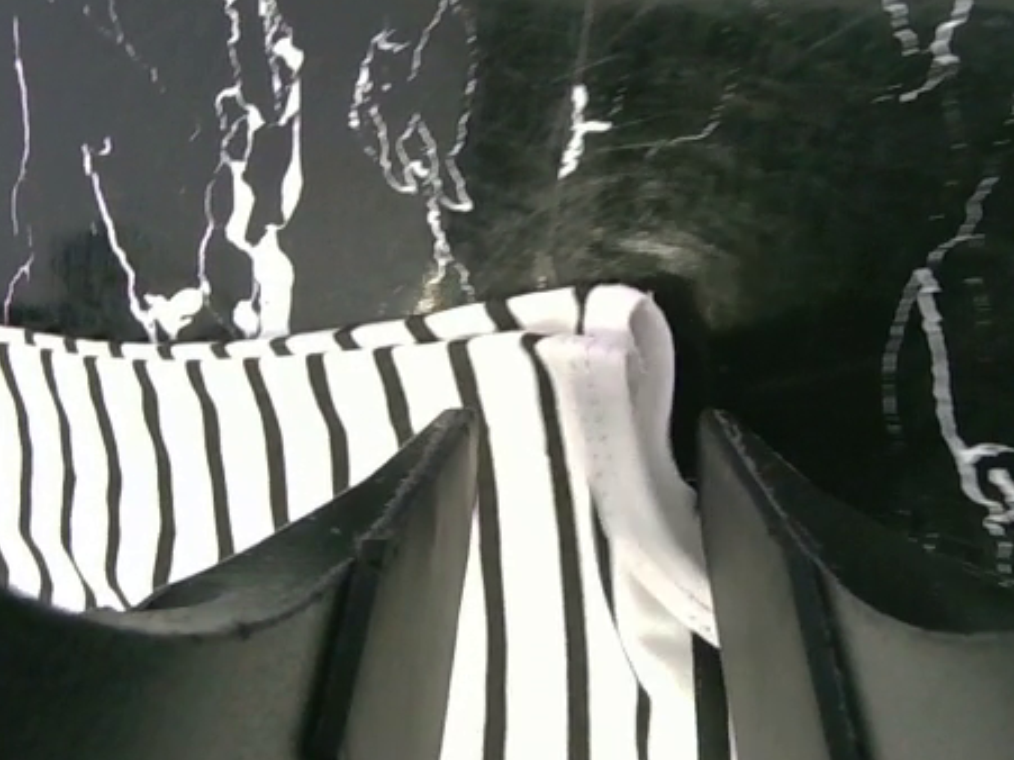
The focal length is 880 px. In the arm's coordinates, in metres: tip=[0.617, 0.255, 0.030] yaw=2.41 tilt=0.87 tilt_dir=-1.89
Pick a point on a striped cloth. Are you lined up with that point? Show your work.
Striped cloth: at (73, 471)
Going straight down, the gripper lands at: (596, 419)
Gap right in the picture ≈ -0.160 m
Gap up in the picture ≈ -0.030 m
Picture right, in the arm's axes = (cos(yaw), sin(yaw)) = (cos(2.41), sin(2.41)) = (-0.744, 0.668)
Picture up, in the arm's axes = (-sin(yaw), cos(yaw)) = (-0.668, -0.744)
Move = gap right · picture right + gap up · picture up = -0.160 · (-0.744, 0.668) + (-0.030) · (-0.668, -0.744) = (0.139, -0.085) m
Goal = tip + move = (0.617, 0.255) + (0.139, -0.085) = (0.756, 0.170) m
Distance to move = √(0.139² + (-0.085)²) = 0.163 m
Lined up (within 0.02 m)? 0.163 ≥ 0.02, so no
